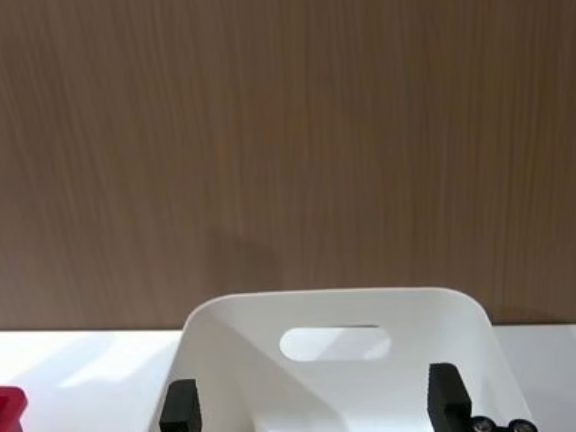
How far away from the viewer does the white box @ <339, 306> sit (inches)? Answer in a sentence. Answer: It's roughly 15.5 inches from the lens.
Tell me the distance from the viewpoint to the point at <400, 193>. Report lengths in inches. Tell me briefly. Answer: Somewhere near 18.4 inches.
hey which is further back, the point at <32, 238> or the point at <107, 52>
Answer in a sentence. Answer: The point at <32, 238> sits farther back.
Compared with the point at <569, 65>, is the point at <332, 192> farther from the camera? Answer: Yes
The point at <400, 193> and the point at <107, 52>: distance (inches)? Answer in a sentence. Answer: The distance is about 10.2 inches.
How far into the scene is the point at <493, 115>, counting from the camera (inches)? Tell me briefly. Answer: Roughly 16.8 inches.
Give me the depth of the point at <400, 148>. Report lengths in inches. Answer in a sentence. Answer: The camera is 17.7 inches from the point at <400, 148>.
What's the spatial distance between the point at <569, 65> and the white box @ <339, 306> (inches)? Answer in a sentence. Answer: They're about 9.6 inches apart.
